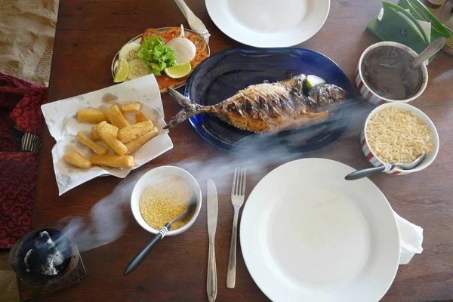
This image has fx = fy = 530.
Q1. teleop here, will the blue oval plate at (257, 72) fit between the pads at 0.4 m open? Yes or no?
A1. yes

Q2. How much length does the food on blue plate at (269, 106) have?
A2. It measures roughly 0.310 m.

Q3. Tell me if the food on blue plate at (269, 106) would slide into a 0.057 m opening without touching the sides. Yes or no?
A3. no

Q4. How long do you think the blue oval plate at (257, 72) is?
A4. Estimated 0.297 m.

